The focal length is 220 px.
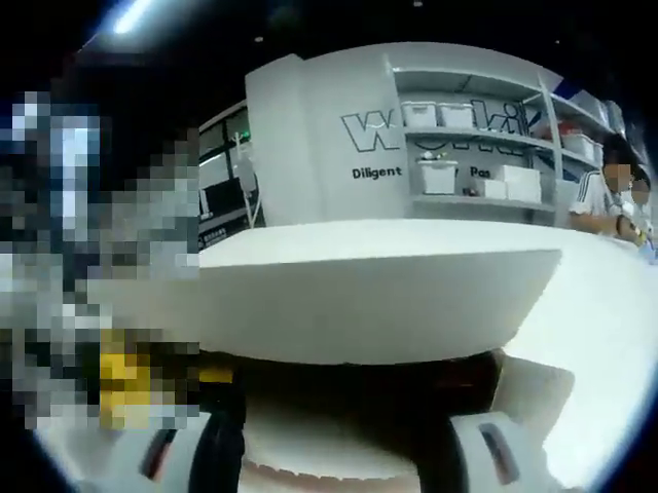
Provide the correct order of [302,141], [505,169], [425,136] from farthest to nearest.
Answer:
[302,141] → [425,136] → [505,169]

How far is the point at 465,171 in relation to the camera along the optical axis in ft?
5.842

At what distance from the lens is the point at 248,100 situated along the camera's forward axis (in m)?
1.944

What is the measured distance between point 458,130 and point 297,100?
1.650 metres

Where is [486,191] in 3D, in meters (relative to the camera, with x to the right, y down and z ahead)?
(1.284, -0.615, 1.375)

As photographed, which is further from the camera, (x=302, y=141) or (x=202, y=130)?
(x=202, y=130)

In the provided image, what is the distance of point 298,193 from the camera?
2303 millimetres

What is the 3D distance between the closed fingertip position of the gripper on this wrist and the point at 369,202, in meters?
2.354

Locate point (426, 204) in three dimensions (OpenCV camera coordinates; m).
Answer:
(0.983, -0.631, 2.027)

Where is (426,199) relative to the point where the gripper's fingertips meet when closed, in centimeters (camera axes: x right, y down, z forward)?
(73.9, -57.7, 141.0)

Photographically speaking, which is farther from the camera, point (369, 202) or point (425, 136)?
point (369, 202)

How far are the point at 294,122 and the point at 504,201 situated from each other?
216.0 cm

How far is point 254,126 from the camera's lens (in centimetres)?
208.1

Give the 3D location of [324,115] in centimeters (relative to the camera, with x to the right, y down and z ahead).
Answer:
(-6.8, -169.2, 202.0)

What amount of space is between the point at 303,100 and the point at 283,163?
2.685 feet

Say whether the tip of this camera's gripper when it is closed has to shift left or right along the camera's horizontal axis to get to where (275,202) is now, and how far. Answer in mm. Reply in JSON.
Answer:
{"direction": "left", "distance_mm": 659}

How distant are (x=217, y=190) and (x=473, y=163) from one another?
3.497 metres

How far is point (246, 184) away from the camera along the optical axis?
2.113m

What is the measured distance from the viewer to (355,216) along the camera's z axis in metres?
2.428

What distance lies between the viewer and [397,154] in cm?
199.2

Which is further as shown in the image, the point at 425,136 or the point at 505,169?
the point at 425,136

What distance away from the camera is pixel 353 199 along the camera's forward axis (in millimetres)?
2362

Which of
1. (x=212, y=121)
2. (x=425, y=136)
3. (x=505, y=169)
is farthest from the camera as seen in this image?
(x=212, y=121)

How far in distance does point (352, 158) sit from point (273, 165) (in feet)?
2.884

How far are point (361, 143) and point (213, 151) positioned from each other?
2774 mm

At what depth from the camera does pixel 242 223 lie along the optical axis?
235.3cm
